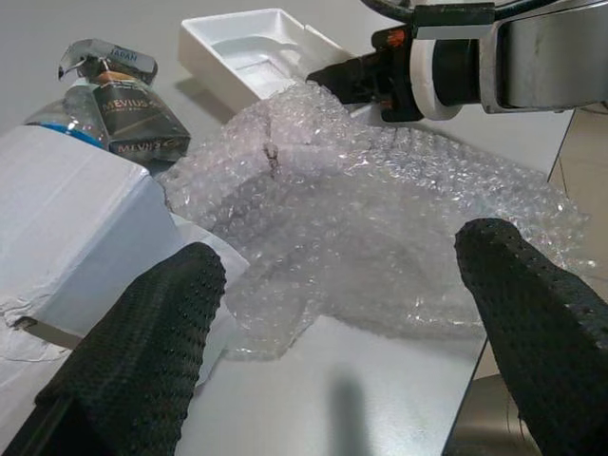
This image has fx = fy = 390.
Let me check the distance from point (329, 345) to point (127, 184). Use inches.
4.7 in.

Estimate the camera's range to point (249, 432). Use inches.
6.4 in.

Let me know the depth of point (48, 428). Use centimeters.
5.4 cm.

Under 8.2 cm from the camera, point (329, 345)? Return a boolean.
False

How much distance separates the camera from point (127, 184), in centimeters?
11.0 cm.

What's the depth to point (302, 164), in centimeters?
15.9 cm.

